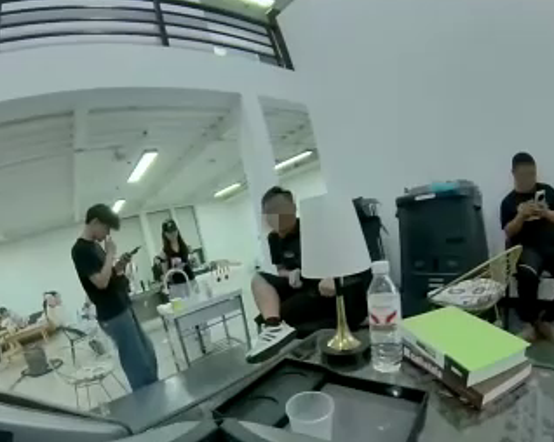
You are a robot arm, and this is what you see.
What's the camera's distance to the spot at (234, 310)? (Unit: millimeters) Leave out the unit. 2248
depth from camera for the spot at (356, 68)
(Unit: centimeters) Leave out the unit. 269.7
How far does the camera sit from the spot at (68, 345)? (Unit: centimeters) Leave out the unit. 302.4
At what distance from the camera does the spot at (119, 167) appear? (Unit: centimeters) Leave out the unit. 355.7
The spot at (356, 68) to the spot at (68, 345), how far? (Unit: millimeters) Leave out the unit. 5370
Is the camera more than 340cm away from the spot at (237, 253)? Yes.
